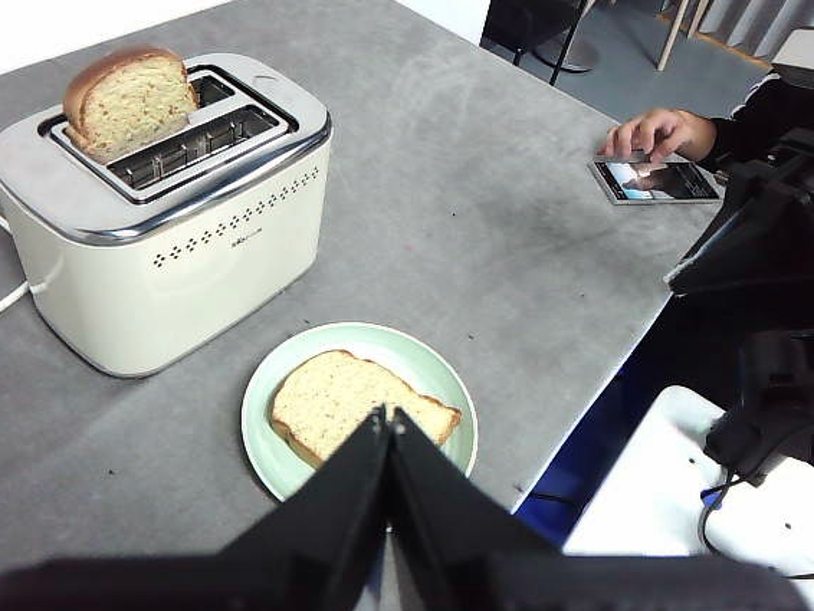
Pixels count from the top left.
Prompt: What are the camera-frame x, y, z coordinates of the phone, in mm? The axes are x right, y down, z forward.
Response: (336, -154, 878)

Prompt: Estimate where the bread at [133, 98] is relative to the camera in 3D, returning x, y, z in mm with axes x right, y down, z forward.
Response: (-190, -149, 491)

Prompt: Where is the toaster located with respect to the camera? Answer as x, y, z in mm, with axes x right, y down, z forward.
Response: (-159, -34, 448)

